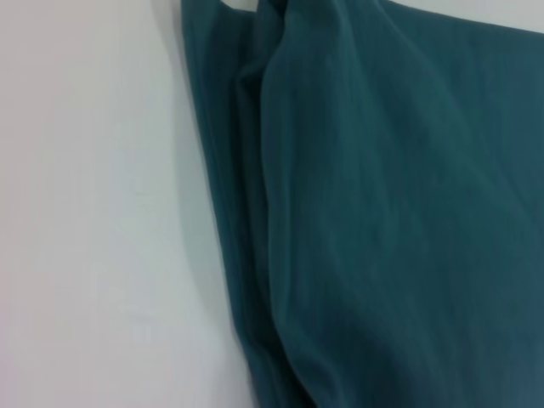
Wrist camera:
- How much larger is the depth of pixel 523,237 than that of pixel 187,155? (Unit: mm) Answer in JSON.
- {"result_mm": 49}
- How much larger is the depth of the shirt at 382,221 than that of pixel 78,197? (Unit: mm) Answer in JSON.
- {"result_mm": 35}
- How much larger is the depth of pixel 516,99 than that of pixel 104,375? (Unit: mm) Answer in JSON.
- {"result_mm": 162}
